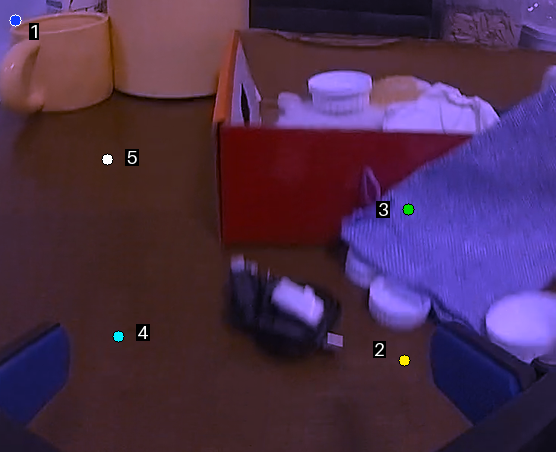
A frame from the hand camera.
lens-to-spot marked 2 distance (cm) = 23.8
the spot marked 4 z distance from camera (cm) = 24.4
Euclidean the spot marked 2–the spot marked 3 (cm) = 8.1
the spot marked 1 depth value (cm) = 70.1
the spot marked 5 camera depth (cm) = 40.0
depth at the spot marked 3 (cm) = 28.3
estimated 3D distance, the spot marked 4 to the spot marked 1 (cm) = 64.1
